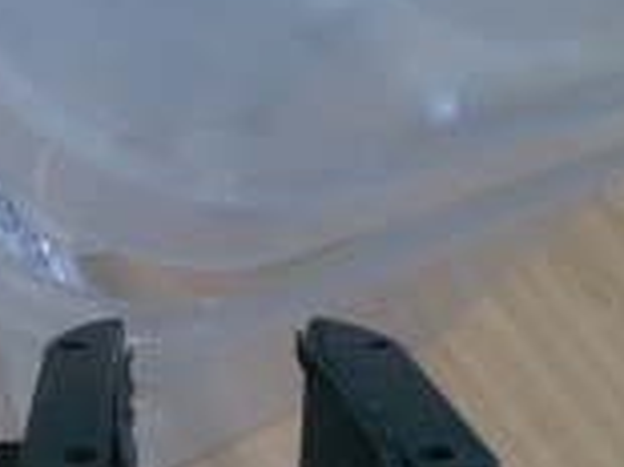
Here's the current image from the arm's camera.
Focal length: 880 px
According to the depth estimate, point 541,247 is 32 cm from the camera.
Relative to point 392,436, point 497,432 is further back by 18 cm.
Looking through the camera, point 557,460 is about 27 cm away.
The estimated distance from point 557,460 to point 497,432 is 2 cm.
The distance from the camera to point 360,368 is 9 cm.
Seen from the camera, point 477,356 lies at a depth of 28 cm.
